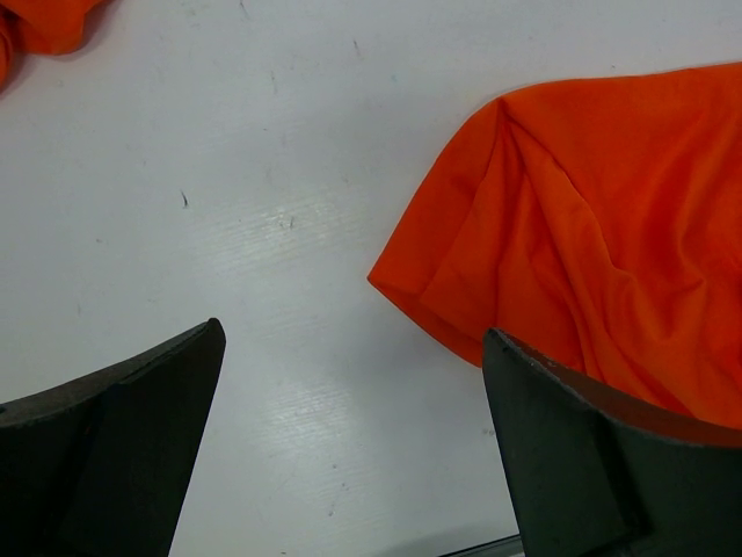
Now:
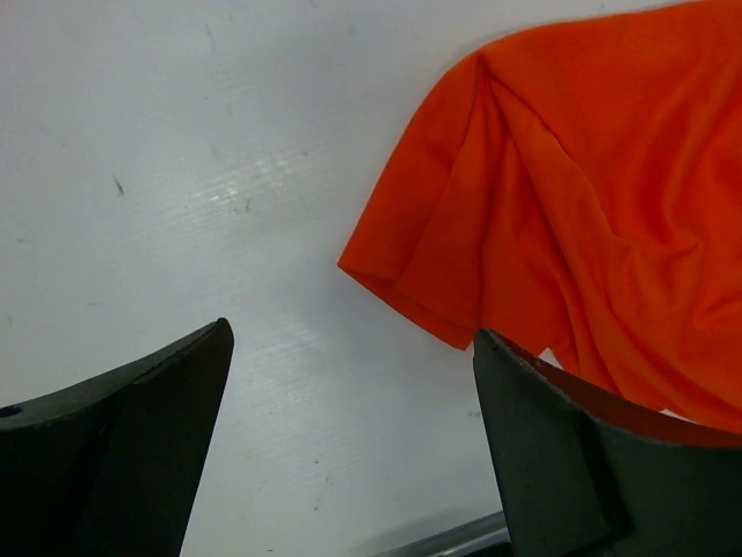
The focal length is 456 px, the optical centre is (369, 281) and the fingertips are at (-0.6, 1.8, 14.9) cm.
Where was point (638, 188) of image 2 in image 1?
[643, 227]
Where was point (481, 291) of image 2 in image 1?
[497, 309]
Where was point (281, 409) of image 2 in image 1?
[305, 411]
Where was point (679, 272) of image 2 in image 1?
[681, 306]
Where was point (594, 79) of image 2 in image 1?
[603, 128]
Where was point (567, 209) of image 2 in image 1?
[573, 240]
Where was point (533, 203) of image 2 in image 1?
[545, 233]
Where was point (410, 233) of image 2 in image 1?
[434, 253]
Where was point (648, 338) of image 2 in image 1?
[644, 364]
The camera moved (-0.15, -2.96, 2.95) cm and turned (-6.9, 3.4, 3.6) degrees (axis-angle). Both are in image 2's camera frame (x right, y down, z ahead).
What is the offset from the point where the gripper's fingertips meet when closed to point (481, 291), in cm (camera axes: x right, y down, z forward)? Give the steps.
Match in image 1: (497, 309)
Lens distortion: small
With the camera's turn undone = (497, 309) rotated by (6.9, -3.4, -3.6) degrees = (468, 247)
Disparity in y = 247 - 291 = -44 px
Pixels from centre = 247 - 281 = -34 px
Depth = (focal length * move down - pixels from centre * move ahead) / disparity = (456 * (-2.96) - (-34) * 2.95) / (-44) = (-1349.76 - (-100.3)) / (-44) = -1249.46 / (-44) = 28.4 cm
Right of the camera = (x - centre x) * depth / focal length = (481 - 369) * 28.4 / 456 = 7.0 cm
Down from the camera = (y - centre y) * depth / focal length = (291 - 281) * 28.4 / 456 = 0.6 cm
Offset = (right, down, depth) - fingertips = (7.0, 0.6, 28.4) - (-0.6, 1.8, 14.9) = (7.6, -1.2, 13.5) cm
Would closing now pinch that exact spot? no
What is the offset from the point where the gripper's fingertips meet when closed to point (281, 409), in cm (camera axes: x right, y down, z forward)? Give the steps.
Match in image 1: (305, 411)
Lens distortion: small
With the camera's turn undone = (305, 411) rotated by (6.9, -3.4, -3.6) degrees = (286, 359)
Disparity in y = 359 - 409 = -50 px
Pixels from centre = 359 - 281 = 78 px
Depth = (focal length * move down - pixels from centre * move ahead) / disparity = (456 * (-2.96) - 78 * 2.95) / (-50) = (-1349.76 - 230.1) / (-50) = -1579.86 / (-50) = 31.6 cm
Right of the camera = (x - centre x) * depth / focal length = (281 - 369) * 31.6 / 456 = -6.1 cm
Down from the camera = (y - centre y) * depth / focal length = (409 - 281) * 31.6 / 456 = 8.9 cm
Offset = (right, down, depth) - fingertips = (-6.1, 8.9, 31.6) - (-0.6, 1.8, 14.9) = (-5.5, 7.1, 16.7) cm
Would closing now pinch that exact spot? no
